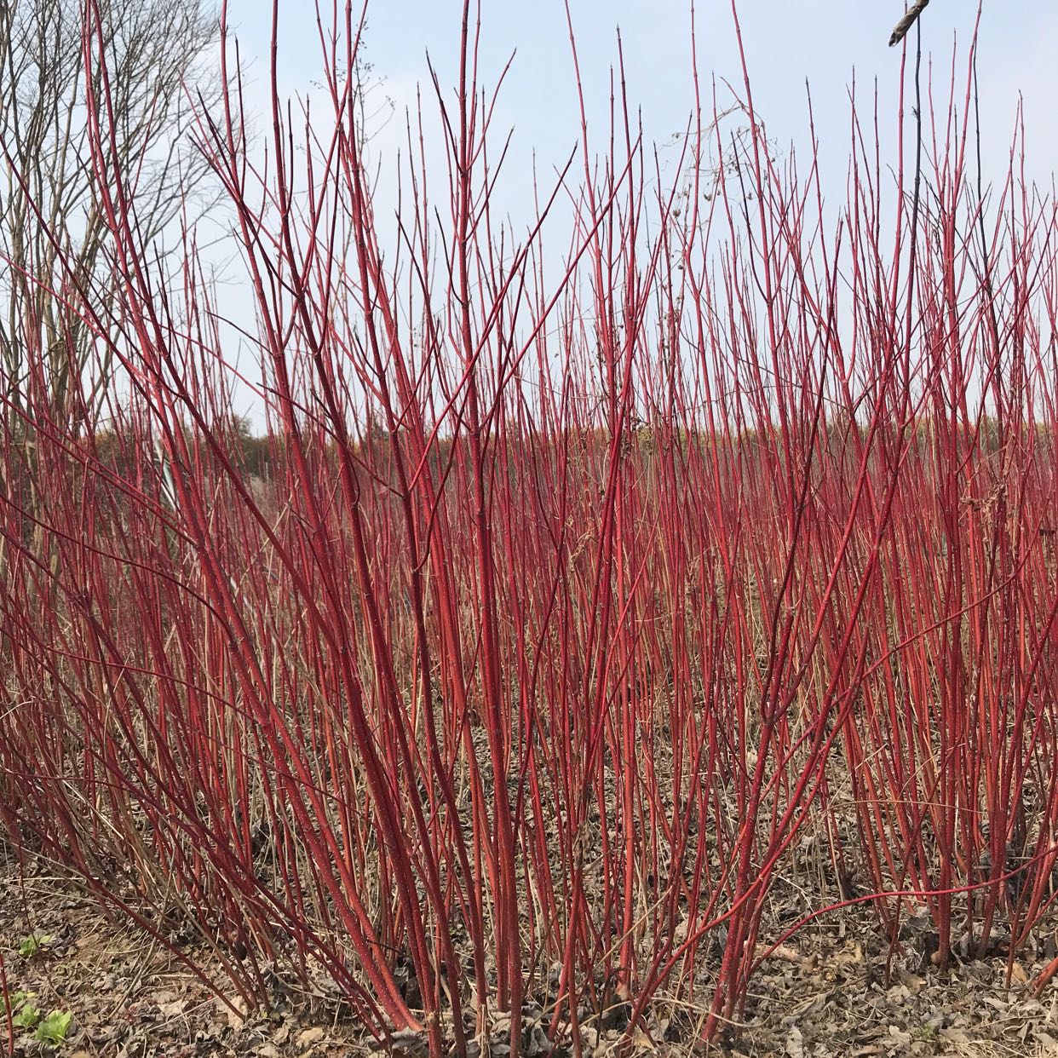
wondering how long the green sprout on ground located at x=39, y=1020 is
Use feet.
About 0.4 ft
